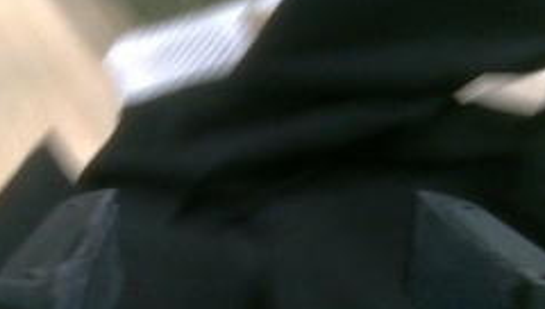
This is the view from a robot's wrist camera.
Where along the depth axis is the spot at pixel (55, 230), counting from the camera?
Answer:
8.0 centimeters
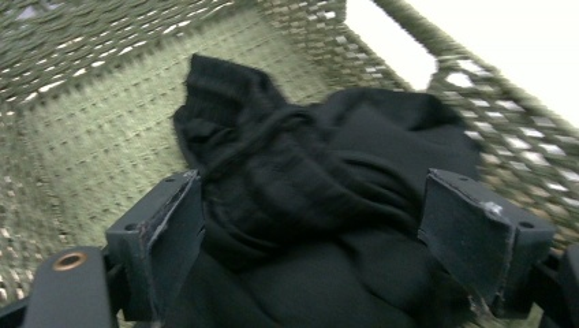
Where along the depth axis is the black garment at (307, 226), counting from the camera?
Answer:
17.0 centimeters
